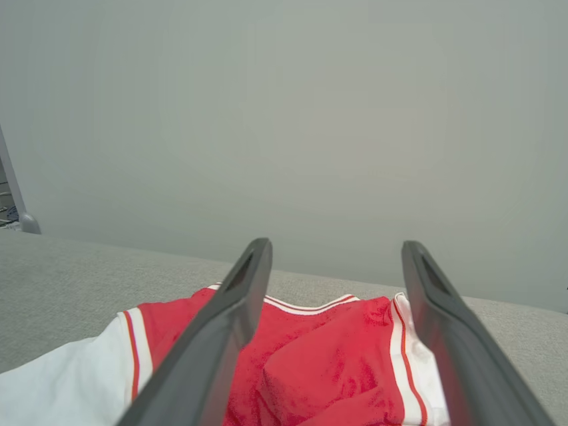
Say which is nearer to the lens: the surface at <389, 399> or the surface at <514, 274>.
surface at <389, 399>
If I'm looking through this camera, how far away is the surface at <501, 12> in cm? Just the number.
40.2
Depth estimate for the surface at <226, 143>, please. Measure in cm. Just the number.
59.1
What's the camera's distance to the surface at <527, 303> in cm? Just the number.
56.0
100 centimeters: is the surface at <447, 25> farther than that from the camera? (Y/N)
N
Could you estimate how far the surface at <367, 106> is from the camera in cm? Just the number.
50.1
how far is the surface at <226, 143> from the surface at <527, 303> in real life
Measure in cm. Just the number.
63.0
